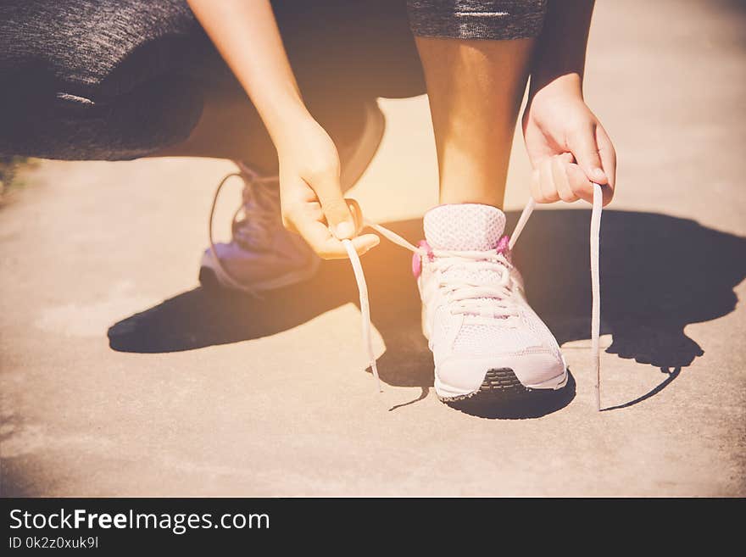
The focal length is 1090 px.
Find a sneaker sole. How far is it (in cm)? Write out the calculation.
Position in the image: (504, 387)
Endpoints: (438, 396), (567, 379)
Size in pixels = √((567 − 438)² + (396 − 379)²) = 130 px
True size ≈ 9.4 cm
Distance from the camera = focal length × true size ÷ size in pixels = 1090 × 9.4 ÷ 130 = 78.8 cm
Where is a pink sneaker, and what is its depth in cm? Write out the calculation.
Position in the image: (481, 310)
Endpoints: (443, 205), (509, 393)
Size in pixels = √((509 − 443)² + (393 − 205)²) = 199 px
True size ≈ 15.3 cm
Distance from the camera = focal length × true size ÷ size in pixels = 1090 × 15.3 ÷ 199 = 83.8 cm
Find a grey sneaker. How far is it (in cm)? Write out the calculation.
Position in the image: (265, 227)
Endpoints: (206, 286), (382, 119)
Size in pixels = √((382 − 206)² + (286 − 119)²) = 243 px
True size ≈ 23.7 cm
Distance from the camera = focal length × true size ÷ size in pixels = 1090 × 23.7 ÷ 243 = 106.3 cm
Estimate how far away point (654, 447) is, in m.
0.764
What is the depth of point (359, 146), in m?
1.042
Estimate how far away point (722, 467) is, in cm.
74.4
